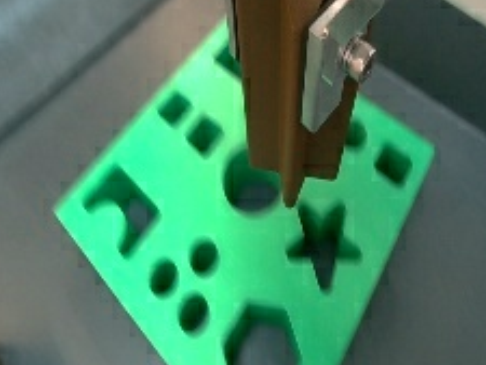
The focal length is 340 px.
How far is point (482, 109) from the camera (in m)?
0.334
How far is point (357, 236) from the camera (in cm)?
25.6
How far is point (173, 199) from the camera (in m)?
0.277
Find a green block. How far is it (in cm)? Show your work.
Pixel: (201, 247)
Endpoints: (99, 160), (366, 301)
Size in the image = sqrt((366 - 99)^2 + (301 - 160)^2) = 302 px
Actual size ≈ 23.6 cm
Distance = focal length * actual size / size in the image = 340 * 23.6 / 302 = 26.6 cm
